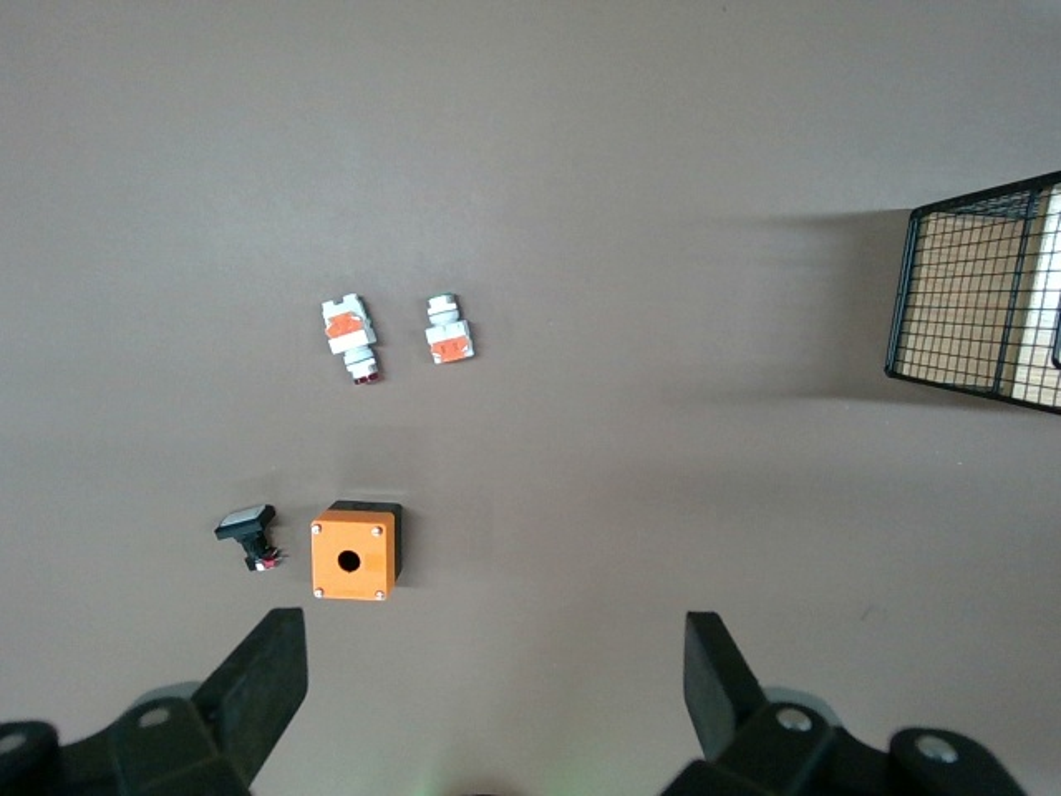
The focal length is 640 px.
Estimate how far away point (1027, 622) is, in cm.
65.3
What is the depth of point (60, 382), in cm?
65.0
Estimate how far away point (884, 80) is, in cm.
57.5
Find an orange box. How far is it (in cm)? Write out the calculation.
Location: (355, 534)
Edges: (312, 550), (400, 550)
Apparent span = 400 - 312 = 88 px
Physical span ≈ 8.2 cm
Distance from the camera = focal length · physical span / apparent span = 640 · 8.2 / 88 = 59.6 cm
